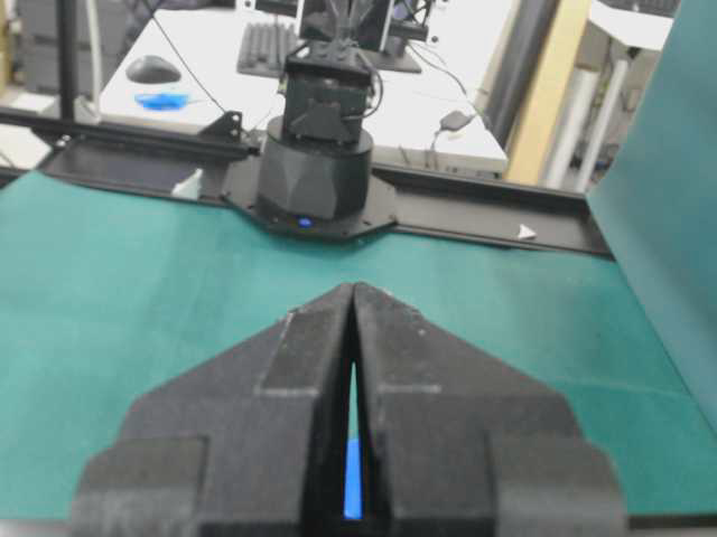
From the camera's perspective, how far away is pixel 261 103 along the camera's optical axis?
1111 mm

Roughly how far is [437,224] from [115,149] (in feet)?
1.29

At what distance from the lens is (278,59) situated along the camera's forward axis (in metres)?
1.29

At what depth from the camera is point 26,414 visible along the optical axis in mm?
485

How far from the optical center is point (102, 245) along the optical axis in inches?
26.88

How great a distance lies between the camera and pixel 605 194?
866 millimetres

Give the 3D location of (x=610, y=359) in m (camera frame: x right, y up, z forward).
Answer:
(0.233, -0.073, 0.662)

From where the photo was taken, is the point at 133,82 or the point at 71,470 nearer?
the point at 71,470

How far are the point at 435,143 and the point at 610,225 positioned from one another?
0.35 meters

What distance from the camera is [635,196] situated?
785 millimetres

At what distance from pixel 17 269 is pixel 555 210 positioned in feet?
2.08

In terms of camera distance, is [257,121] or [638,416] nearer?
[638,416]

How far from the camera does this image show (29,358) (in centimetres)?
53.2

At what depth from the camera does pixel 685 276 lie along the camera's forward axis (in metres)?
0.68

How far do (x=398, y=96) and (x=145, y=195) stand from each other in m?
0.63

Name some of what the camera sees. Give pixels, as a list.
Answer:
- gear [353,476]

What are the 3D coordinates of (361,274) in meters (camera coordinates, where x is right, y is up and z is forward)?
(0.007, 0.005, 0.716)

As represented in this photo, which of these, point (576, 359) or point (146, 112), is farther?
point (146, 112)
